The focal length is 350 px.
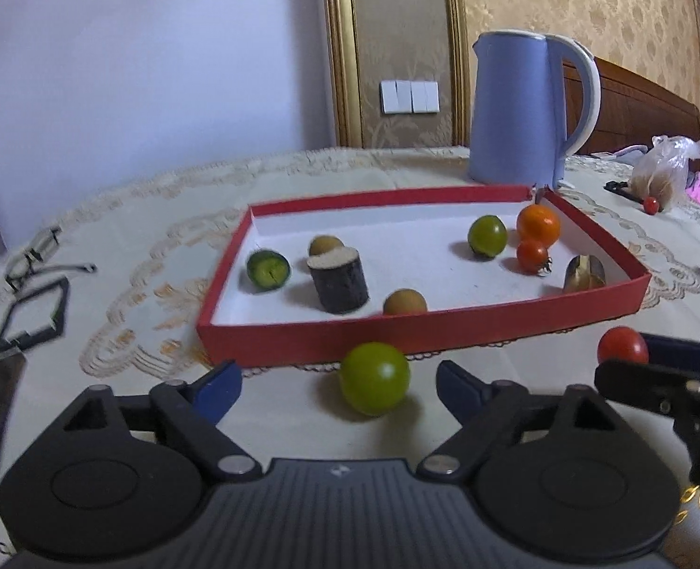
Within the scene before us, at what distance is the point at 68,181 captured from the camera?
2.545ft

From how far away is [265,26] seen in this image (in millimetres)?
745

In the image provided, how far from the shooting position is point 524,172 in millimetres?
417

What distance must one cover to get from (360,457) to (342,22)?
3.040ft

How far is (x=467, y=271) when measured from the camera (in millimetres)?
267

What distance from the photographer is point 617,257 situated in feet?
0.754

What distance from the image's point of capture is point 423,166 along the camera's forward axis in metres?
0.538

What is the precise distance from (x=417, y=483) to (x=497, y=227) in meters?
0.252

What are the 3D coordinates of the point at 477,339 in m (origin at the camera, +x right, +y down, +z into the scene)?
(0.073, 0.032, 0.191)

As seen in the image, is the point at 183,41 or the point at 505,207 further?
the point at 183,41

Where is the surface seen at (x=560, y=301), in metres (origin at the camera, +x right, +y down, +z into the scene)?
(0.124, 0.010, 0.180)

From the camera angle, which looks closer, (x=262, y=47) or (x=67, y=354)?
(x=67, y=354)

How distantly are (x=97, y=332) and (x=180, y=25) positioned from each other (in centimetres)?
90.4

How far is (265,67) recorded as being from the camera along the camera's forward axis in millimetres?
808

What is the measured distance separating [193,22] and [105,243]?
733mm

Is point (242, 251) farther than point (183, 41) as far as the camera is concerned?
No

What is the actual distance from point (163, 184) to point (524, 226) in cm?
59.6

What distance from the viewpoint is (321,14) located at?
0.730m

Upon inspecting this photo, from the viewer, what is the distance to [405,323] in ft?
0.581

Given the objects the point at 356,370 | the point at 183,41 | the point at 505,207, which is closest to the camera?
the point at 356,370

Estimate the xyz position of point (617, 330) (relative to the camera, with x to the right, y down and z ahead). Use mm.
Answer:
(120, 21, 122)

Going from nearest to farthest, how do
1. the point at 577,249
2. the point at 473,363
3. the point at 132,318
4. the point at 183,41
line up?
the point at 473,363
the point at 132,318
the point at 577,249
the point at 183,41

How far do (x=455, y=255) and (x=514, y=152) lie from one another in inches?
9.26
